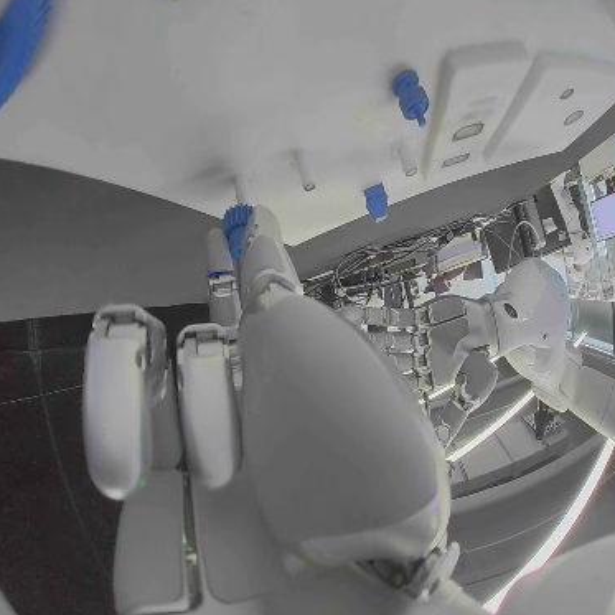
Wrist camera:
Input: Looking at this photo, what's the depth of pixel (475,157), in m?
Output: About 0.148 meters.
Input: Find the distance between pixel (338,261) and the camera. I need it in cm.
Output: About 53.6 centimeters.
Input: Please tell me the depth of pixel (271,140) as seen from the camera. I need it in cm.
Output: About 10.4 centimeters.
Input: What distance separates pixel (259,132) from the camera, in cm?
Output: About 9.6 centimeters.
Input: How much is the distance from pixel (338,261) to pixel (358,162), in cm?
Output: About 39.3 centimeters.
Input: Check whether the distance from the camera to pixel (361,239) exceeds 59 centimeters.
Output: Nope.
